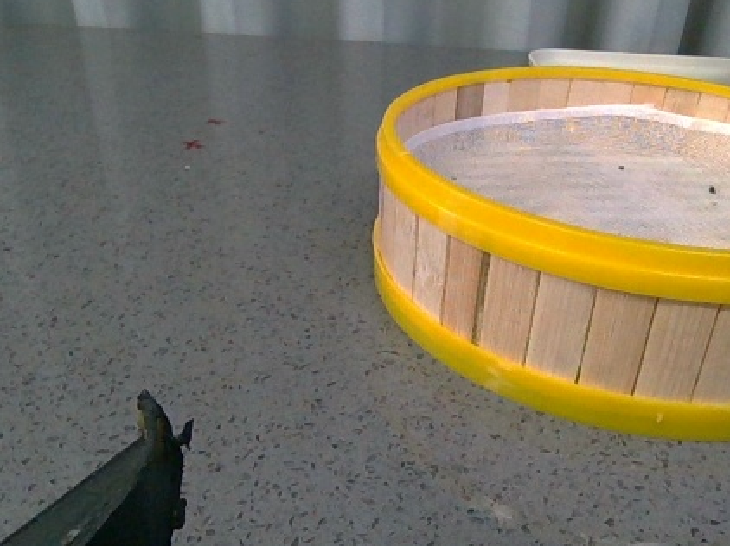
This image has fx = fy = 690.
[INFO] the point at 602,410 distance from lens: 21.5 cm.
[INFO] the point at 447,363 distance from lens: 24.6 cm.
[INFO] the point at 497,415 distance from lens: 22.5 cm.
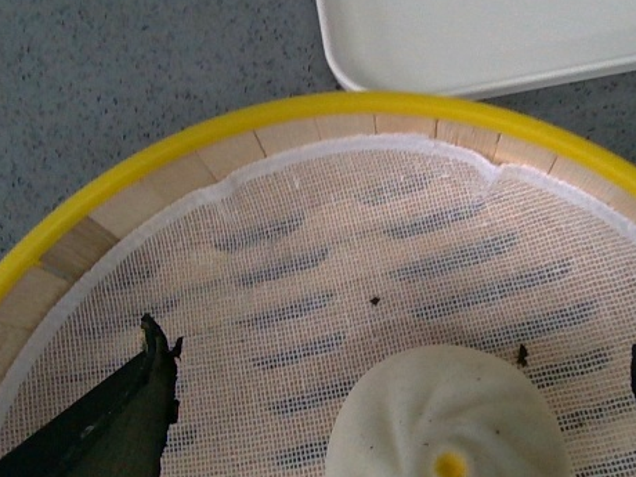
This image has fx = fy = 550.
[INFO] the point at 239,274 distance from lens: 17.2 cm.
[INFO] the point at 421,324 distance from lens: 15.9 cm.
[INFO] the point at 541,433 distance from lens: 11.4 cm.
